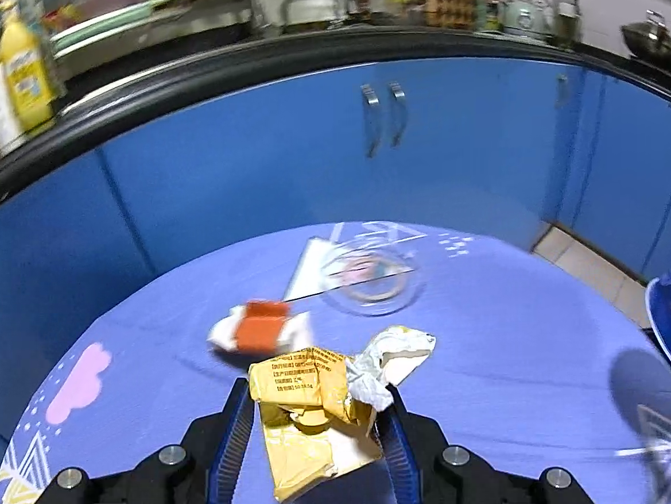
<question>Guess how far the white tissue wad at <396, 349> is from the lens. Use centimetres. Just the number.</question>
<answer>9</answer>
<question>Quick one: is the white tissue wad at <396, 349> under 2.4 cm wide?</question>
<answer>yes</answer>
